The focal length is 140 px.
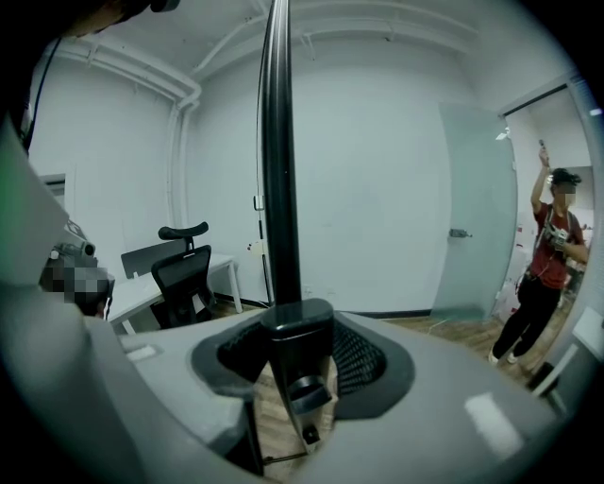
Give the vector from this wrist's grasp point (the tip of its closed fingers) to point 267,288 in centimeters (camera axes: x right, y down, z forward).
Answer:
(-40.1, 49.3, 144.0)

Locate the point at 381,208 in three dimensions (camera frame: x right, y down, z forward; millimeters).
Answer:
(702, -289, 1173)

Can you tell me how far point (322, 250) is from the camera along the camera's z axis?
1.352m

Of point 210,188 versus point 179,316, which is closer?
point 179,316

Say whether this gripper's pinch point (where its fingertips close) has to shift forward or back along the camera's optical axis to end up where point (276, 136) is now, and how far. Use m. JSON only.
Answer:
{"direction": "back", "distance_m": 0.025}

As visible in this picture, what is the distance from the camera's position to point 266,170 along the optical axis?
0.086m

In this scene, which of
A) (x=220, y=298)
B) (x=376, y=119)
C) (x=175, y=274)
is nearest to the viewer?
(x=175, y=274)

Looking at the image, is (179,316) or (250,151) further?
(250,151)

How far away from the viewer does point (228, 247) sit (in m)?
1.558

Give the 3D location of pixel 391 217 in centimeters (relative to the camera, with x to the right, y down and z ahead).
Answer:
(79.6, -20.6, 117.0)

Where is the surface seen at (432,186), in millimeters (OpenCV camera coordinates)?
(1216, -508, 1024)

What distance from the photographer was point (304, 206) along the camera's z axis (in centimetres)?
130.2

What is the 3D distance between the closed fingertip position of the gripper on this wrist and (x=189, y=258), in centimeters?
112.0

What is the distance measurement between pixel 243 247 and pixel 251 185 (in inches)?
26.47

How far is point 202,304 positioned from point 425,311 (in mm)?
2247

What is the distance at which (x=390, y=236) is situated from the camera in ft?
3.948

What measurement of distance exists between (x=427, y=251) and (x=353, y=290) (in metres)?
0.841

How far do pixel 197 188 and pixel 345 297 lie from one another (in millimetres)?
2152

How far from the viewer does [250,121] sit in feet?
4.044

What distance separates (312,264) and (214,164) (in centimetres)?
159.6

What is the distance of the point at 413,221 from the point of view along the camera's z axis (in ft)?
3.701

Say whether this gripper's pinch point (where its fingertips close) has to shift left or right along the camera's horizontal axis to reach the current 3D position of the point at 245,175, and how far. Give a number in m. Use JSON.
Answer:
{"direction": "left", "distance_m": 0.596}

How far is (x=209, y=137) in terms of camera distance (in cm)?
134.5

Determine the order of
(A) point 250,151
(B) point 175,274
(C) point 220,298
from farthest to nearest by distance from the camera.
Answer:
(C) point 220,298
(A) point 250,151
(B) point 175,274

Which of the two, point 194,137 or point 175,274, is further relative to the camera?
point 194,137

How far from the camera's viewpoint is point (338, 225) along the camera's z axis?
4.197 feet

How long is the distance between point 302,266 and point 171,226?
1551 mm
